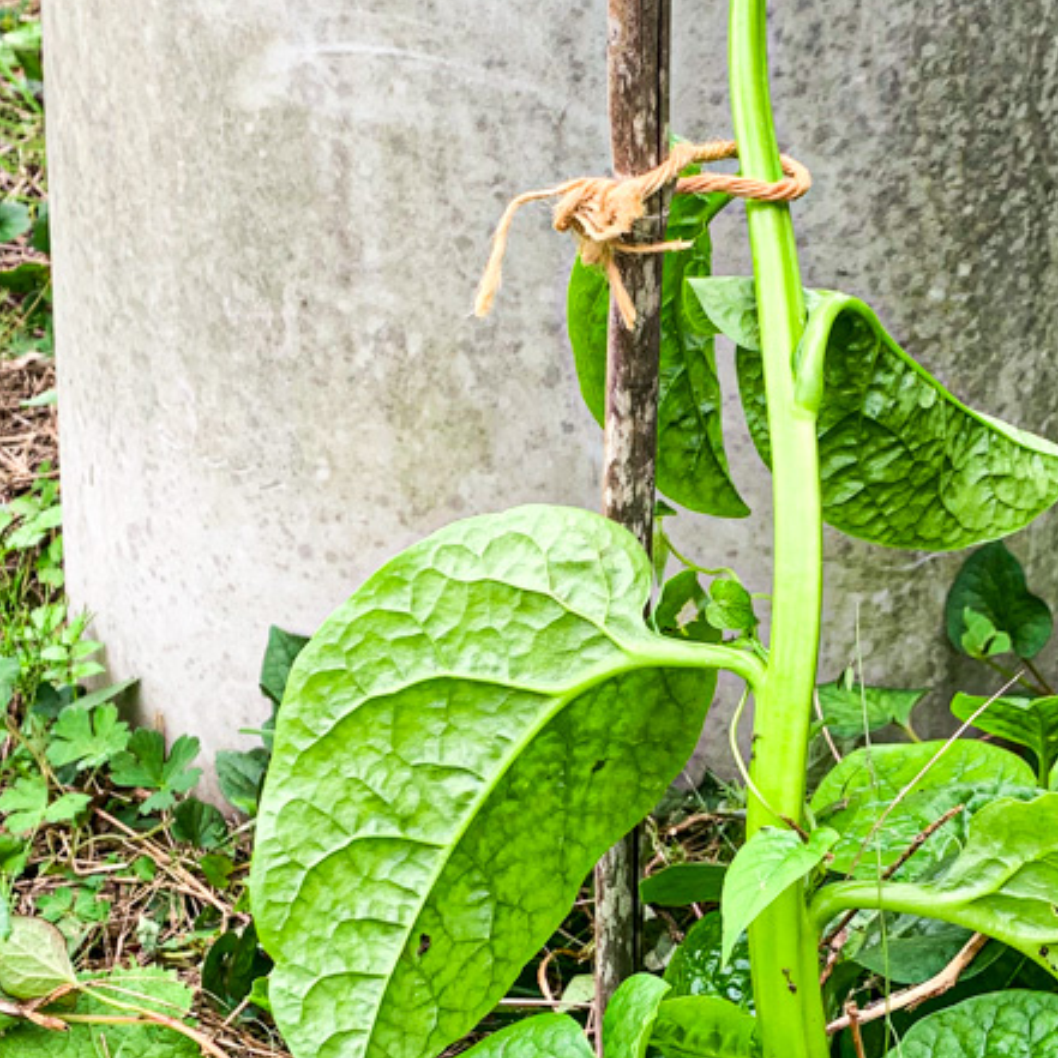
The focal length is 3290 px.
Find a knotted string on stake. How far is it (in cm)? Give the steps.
Pixel: (627, 212)
Edge pixels: (483, 269), (792, 161)
Apparent size = √((792 − 483)² + (269 − 161)²) = 327 px
Physical size ≈ 9.6 cm
Depth = focal length × physical size / apparent size = 3290 × 9.6 / 327 = 96.6 cm
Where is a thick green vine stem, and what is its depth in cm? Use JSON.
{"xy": [788, 411], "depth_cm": 97.6}
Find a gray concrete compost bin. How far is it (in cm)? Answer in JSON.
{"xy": [481, 17], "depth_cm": 119.4}
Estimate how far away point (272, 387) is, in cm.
127.8
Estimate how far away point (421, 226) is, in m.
1.232
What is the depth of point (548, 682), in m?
0.939
